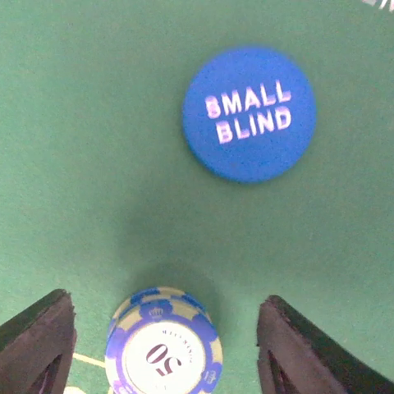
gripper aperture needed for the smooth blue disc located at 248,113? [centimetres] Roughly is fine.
5
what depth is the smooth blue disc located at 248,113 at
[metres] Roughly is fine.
0.12
